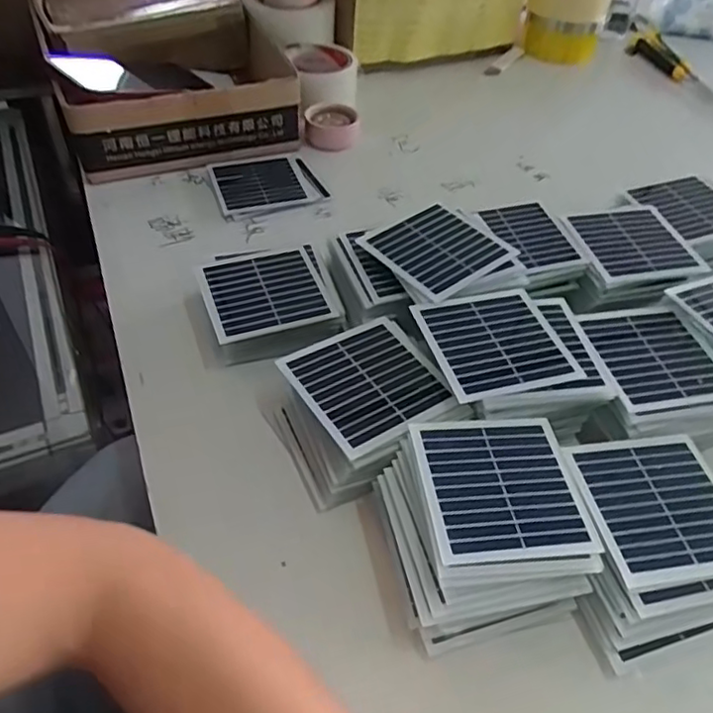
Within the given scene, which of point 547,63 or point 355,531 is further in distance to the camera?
point 547,63

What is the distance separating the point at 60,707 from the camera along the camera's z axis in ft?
1.612

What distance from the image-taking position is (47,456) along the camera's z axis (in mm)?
475

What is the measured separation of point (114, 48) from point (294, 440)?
582 millimetres

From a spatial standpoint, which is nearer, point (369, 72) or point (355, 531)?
point (355, 531)

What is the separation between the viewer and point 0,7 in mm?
765

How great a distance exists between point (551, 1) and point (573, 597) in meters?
0.856

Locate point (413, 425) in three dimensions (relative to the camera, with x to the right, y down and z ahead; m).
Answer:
(0.035, 0.042, 0.383)

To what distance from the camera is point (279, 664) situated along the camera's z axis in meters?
0.253

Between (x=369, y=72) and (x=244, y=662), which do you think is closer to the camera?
(x=244, y=662)

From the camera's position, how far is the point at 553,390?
401mm

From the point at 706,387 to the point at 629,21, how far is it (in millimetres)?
818

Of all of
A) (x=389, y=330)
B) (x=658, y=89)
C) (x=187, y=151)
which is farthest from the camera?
(x=658, y=89)

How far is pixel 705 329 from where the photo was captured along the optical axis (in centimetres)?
46.7

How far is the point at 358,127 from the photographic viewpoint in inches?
28.06

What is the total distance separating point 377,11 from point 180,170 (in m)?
0.359

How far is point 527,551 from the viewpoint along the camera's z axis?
0.331 m

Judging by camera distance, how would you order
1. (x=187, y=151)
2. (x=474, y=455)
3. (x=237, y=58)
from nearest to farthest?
1. (x=474, y=455)
2. (x=187, y=151)
3. (x=237, y=58)

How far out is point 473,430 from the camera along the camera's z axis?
37.9cm

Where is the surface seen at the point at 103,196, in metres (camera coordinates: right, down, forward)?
(-0.246, -0.156, 0.613)

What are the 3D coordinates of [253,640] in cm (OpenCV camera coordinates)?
(-4.2, 11.6, 25.8)

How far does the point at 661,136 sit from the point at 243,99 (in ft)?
1.707

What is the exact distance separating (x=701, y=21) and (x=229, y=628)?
3.765 ft
